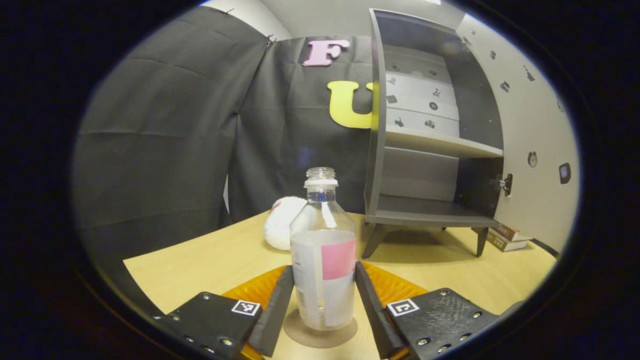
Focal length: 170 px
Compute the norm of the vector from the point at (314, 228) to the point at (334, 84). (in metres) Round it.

0.87 metres

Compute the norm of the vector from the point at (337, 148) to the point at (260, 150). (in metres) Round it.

0.41 metres

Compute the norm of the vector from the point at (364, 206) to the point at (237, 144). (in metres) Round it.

0.76 metres

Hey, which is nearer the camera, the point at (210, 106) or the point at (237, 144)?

Looks like the point at (210, 106).

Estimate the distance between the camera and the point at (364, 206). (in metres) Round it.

About 0.76 metres from the camera.

